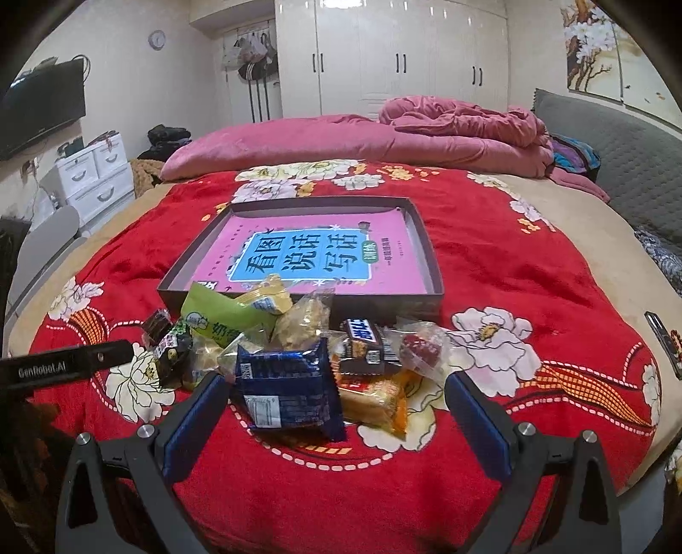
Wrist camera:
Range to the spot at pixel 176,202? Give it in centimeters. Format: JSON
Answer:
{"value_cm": 51.0}
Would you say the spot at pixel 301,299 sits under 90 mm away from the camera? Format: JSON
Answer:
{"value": false}
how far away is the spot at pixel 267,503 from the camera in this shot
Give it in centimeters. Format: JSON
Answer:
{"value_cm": 12.2}
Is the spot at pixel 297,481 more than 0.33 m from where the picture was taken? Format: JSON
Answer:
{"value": false}
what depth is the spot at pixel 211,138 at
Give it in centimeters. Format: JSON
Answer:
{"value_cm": 69.3}
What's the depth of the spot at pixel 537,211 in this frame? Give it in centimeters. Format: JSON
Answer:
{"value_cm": 39.1}
